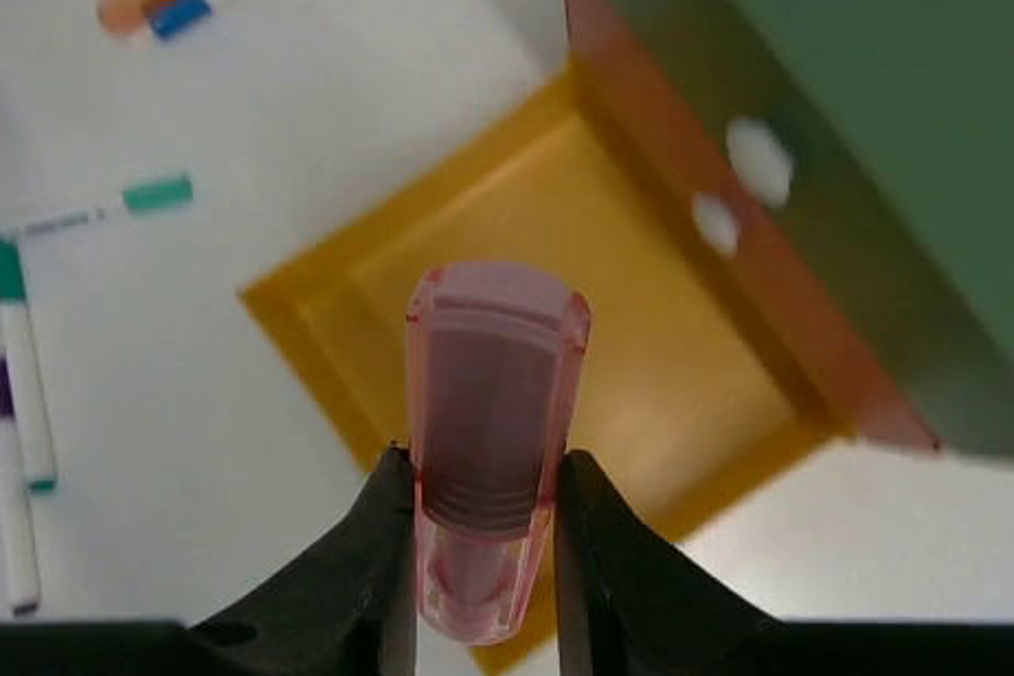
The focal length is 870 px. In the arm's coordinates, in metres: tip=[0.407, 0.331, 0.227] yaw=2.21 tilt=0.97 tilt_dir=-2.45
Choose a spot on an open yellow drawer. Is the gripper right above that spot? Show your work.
Open yellow drawer: at (657, 365)
Spot straight below the gripper: (491, 467)
Error right in the picture ≈ 0.052 m
Error up in the picture ≈ 0.038 m
Picture right, in the arm's axes = (cos(yaw), sin(yaw)) = (cos(2.21), sin(2.21)) = (-0.597, 0.803)
Picture up, in the arm's axes = (-sin(yaw), cos(yaw)) = (-0.803, -0.597)
Move = error right × picture right + error up × picture up = 0.052 × (-0.597, 0.803) + 0.038 × (-0.803, -0.597) = (-0.062, 0.019) m
Goal = tip + move = (0.407, 0.331) + (-0.062, 0.019) = (0.345, 0.350) m
Distance to move = √((-0.062)² + 0.019²) = 0.065 m
Lined up (within 0.02 m)? 0.065 ≥ 0.02, so no
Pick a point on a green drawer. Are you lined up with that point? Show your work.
Green drawer: at (887, 47)
Spot straight below the gripper: (491, 467)
Error right in the picture ≈ 0.081 m
Error up in the picture ≈ 0.084 m
Picture right, in the arm's axes = (cos(yaw), sin(yaw)) = (cos(2.21), sin(2.21)) = (-0.597, 0.803)
Picture up, in the arm's axes = (-sin(yaw), cos(yaw)) = (-0.803, -0.597)
Move = error right × picture right + error up × picture up = 0.081 × (-0.597, 0.803) + 0.084 × (-0.803, -0.597) = (-0.116, 0.015) m
Goal = tip + move = (0.407, 0.331) + (-0.116, 0.015) = (0.291, 0.346) m
Distance to move = √((-0.116)² + 0.015²) = 0.117 m
Lined up (within 0.02 m)? 0.117 ≥ 0.02, so no
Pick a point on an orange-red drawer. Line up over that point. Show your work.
Orange-red drawer: at (821, 343)
Spot straight below the gripper: (491, 467)
Error right in the picture ≈ 0.093 m
Error up in the picture ≈ 0.034 m
Picture right, in the arm's axes = (cos(yaw), sin(yaw)) = (cos(2.21), sin(2.21)) = (-0.597, 0.803)
Picture up, in the arm's axes = (-sin(yaw), cos(yaw)) = (-0.803, -0.597)
Move = error right × picture right + error up × picture up = 0.093 × (-0.597, 0.803) + 0.034 × (-0.803, -0.597) = (-0.083, 0.054) m
Goal = tip + move = (0.407, 0.331) + (-0.083, 0.054) = (0.324, 0.385) m
Distance to move = √((-0.083)² + 0.054²) = 0.099 m
Lined up before the move (within 0.02 m)? 0.099 ≥ 0.02, so no
